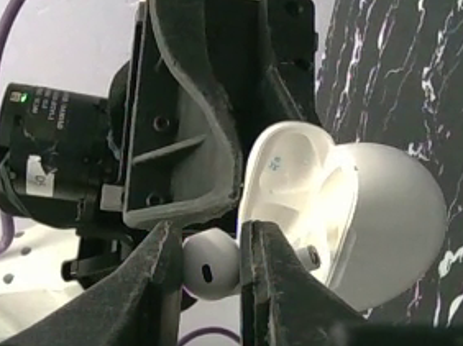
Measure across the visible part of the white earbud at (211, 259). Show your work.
Physical size: about 1.7 cm
Endpoints: (211, 228), (211, 299)
Apparent size = 299 - 228 = 71 px
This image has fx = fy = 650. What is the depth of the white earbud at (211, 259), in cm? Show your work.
Distance = focal length * physical size / apparent size = 650 * 1.7 / 71 = 15.6 cm
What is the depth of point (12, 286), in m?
0.38
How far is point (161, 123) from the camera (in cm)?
24.4
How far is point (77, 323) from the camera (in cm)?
8.3
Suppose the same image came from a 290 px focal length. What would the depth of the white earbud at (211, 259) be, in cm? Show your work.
Distance = focal length * physical size / apparent size = 290 * 1.7 / 71 = 6.9 cm
